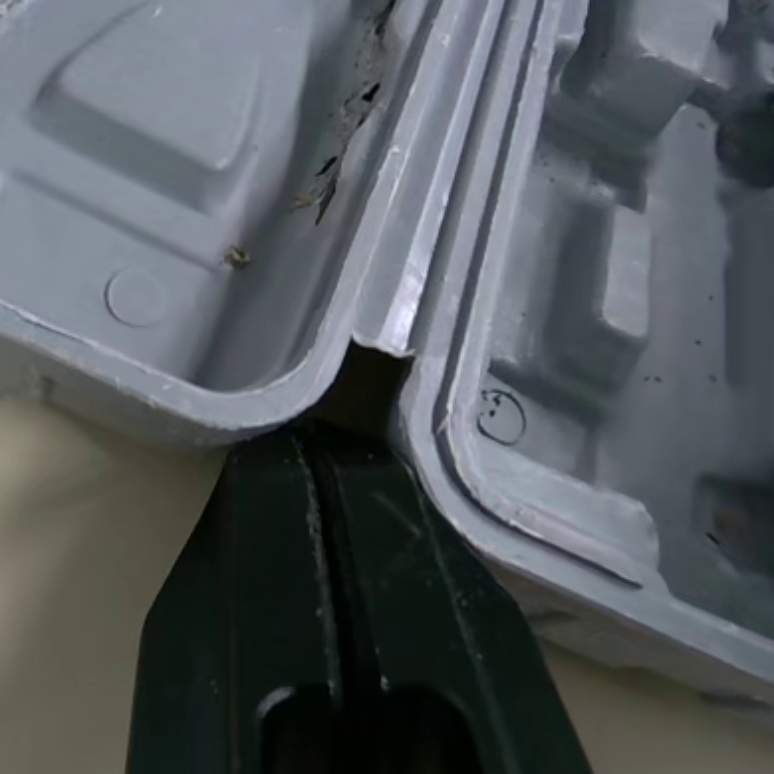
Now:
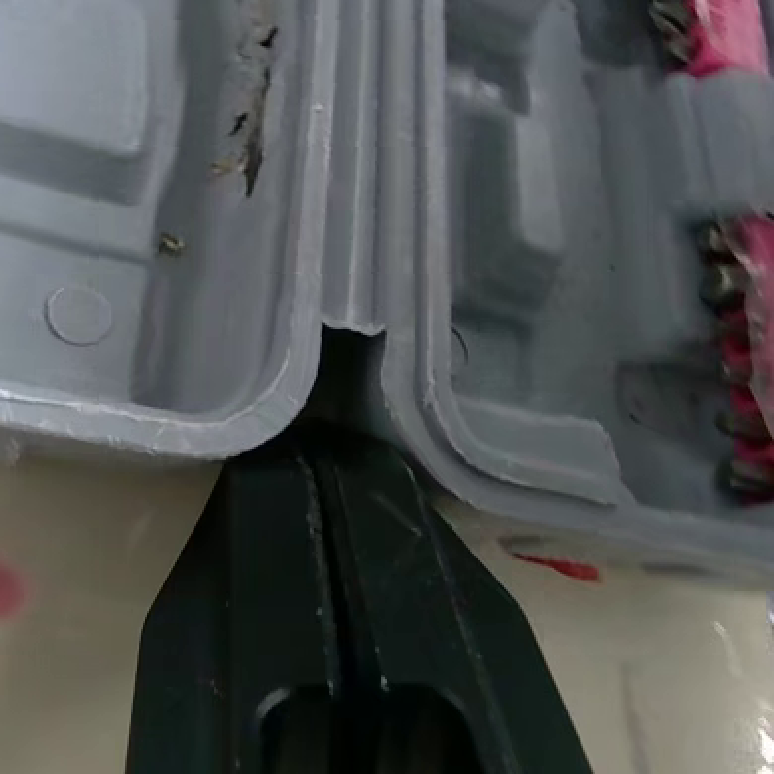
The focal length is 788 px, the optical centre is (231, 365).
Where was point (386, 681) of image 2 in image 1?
on the gripper
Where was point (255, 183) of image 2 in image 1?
moved
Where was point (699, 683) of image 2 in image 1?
out of view
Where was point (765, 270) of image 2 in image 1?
out of view
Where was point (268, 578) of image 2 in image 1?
on the gripper
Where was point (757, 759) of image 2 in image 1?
out of view
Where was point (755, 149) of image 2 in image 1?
out of view
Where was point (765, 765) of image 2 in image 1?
out of view
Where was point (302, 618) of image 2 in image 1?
on the gripper
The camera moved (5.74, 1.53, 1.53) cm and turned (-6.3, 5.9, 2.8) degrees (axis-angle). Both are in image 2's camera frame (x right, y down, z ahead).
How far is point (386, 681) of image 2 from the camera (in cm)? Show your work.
Match in image 1: it moves with the camera, so can't triangulate
Depth by eye ≈ 5.7 cm
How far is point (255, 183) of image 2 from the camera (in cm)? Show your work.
Match in image 1: it moved, so can't triangulate
Depth by eye ≈ 9.6 cm
